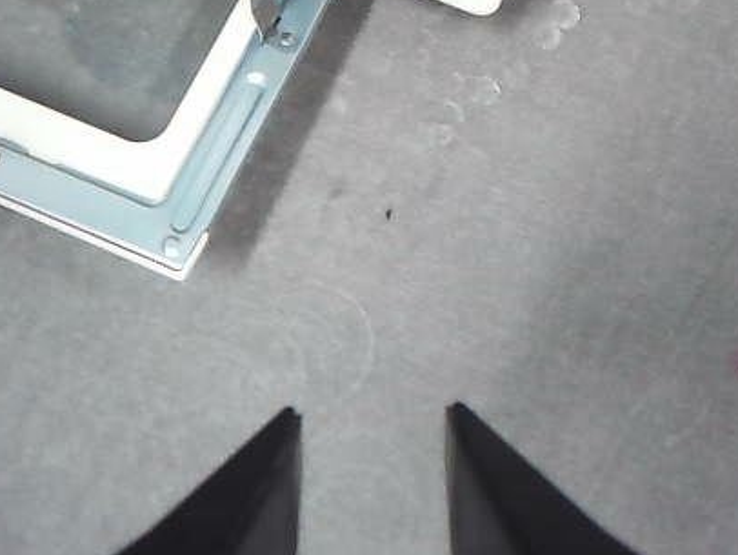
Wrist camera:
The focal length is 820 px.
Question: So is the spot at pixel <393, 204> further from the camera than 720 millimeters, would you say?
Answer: no

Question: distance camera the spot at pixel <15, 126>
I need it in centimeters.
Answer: about 30.8 centimeters

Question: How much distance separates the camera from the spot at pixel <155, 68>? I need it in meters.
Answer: about 0.362 meters

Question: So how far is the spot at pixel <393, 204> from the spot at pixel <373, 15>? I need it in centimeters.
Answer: about 9.5 centimeters

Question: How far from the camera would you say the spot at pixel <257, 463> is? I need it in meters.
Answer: about 0.103 meters

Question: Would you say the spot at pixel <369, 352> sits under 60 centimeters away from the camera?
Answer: yes

